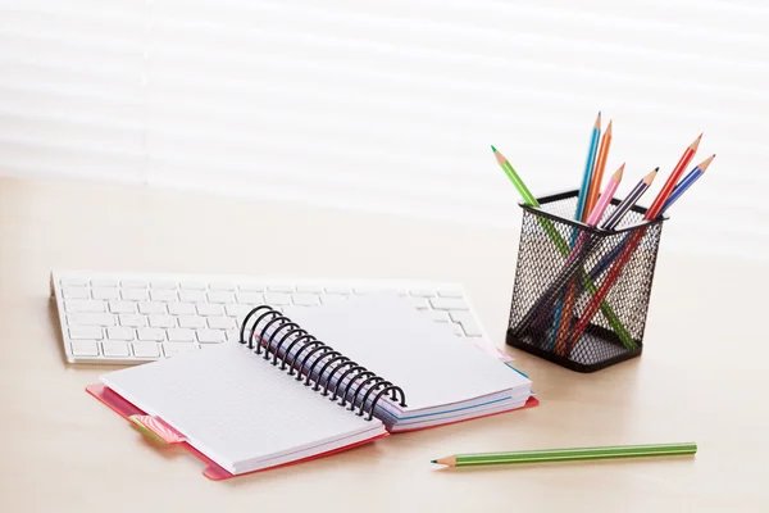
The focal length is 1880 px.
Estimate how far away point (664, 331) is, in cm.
134.8
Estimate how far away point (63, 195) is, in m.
1.456
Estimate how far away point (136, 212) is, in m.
1.447
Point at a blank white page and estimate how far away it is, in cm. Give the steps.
Location: (235, 404)
Edges: (104, 376), (373, 435)
Size in pixels = √((373 - 104)² + (435 - 376)²) = 275 px
Physical size ≈ 16.5 cm
Distance = focal length · physical size / size in pixels = 1880 · 16.5 / 275 = 112.8 cm
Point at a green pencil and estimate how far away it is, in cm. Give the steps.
Location: (568, 455)
Edges: (432, 461), (696, 448)
Size in pixels = √((696 - 432)² + (461 - 448)²) = 264 px
Physical size ≈ 15.9 cm
Distance = focal length · physical size / size in pixels = 1880 · 15.9 / 264 = 113.2 cm
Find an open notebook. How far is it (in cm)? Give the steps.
Location: (312, 386)
Edges: (92, 394), (527, 378)
Size in pixels = √((527 - 92)² + (394 - 378)²) = 435 px
Physical size ≈ 26.7 cm
Distance = focal length · physical size / size in pixels = 1880 · 26.7 / 435 = 115.4 cm
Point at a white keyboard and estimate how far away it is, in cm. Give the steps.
Location: (209, 309)
Edges: (59, 317), (467, 298)
Size in pixels = √((467 - 59)² + (317 - 298)²) = 408 px
Physical size ≈ 27.4 cm
Distance = focal length · physical size / size in pixels = 1880 · 27.4 / 408 = 126.3 cm
